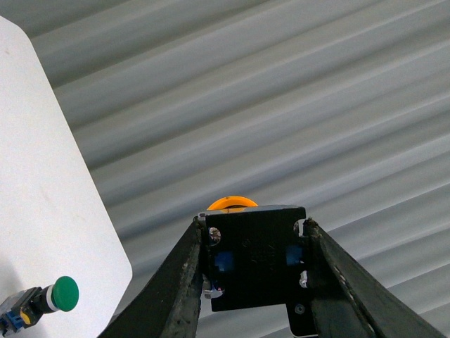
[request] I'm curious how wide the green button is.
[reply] about 1.3 in
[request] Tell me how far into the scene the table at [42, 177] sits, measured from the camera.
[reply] about 19.8 in
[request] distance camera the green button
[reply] about 12.1 in
